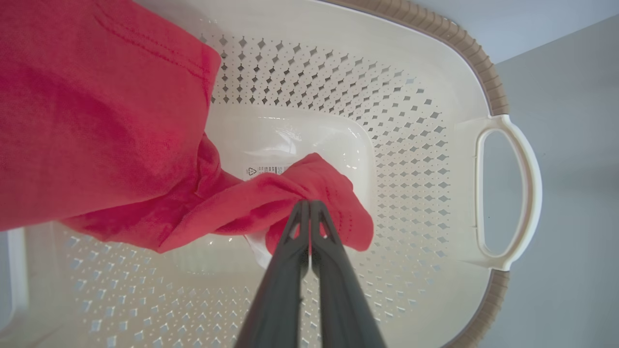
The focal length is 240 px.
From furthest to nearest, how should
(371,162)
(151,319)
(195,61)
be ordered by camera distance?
(371,162) > (151,319) > (195,61)

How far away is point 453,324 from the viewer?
0.528 ft

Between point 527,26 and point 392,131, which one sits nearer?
point 527,26

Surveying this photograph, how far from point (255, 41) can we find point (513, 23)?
16.6cm

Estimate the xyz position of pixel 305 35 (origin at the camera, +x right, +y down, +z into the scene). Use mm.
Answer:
(-3, -81, 141)

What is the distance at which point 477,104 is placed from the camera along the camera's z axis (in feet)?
0.515

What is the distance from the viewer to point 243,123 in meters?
0.240

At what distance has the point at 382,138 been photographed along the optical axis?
0.758ft

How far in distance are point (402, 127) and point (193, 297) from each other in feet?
0.792

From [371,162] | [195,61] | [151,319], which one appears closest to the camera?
[195,61]

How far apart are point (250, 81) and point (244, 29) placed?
0.177ft

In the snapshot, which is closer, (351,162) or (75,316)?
(75,316)

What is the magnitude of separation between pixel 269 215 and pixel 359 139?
0.165 m

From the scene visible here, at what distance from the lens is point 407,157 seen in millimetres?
213

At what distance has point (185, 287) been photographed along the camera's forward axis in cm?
21.2

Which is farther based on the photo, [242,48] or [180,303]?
[180,303]

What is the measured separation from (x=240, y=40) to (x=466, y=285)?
0.227 metres

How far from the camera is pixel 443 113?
178 millimetres

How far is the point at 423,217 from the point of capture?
20.2 cm

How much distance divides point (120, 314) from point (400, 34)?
0.888 ft

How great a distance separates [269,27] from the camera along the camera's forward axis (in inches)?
5.28

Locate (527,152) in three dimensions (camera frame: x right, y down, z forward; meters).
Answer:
(0.128, -0.009, 0.134)

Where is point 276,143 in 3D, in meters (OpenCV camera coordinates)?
(-0.036, -0.026, 0.252)
